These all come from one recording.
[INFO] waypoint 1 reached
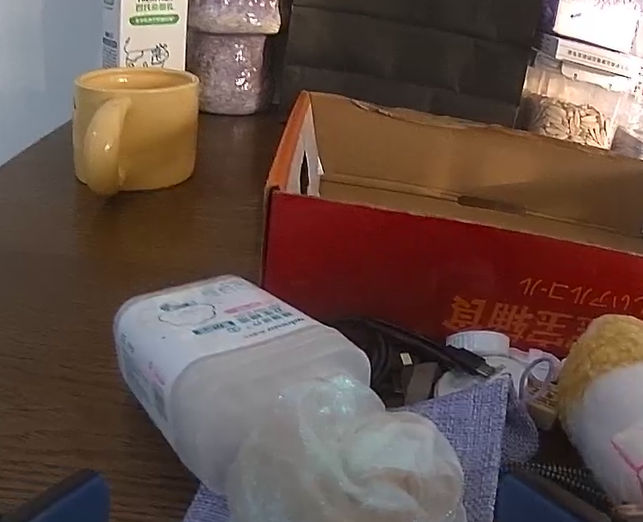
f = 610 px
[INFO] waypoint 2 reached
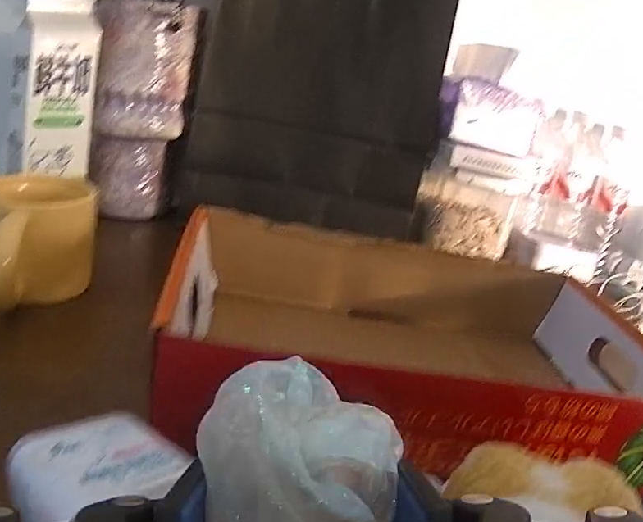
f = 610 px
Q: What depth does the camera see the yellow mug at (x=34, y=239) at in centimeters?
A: 39.4 cm
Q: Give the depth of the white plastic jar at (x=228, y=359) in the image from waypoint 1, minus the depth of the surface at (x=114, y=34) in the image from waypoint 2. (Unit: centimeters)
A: -38.8 cm
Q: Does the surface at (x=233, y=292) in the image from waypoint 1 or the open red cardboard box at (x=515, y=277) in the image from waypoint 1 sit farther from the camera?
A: the open red cardboard box at (x=515, y=277) in the image from waypoint 1
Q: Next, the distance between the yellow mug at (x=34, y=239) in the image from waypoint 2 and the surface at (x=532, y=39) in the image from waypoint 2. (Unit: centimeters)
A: 64.7 cm
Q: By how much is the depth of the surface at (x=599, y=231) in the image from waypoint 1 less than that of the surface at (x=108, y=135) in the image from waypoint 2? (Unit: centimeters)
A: 13.0 cm
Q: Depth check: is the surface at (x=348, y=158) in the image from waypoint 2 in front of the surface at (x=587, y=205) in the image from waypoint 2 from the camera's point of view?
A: yes
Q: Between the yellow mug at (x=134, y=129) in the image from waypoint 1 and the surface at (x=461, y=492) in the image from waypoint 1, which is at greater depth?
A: the yellow mug at (x=134, y=129) in the image from waypoint 1
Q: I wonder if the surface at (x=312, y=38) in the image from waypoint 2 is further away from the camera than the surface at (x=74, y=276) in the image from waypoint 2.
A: yes
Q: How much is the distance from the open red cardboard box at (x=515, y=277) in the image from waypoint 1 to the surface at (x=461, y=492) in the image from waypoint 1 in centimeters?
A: 14.0 cm
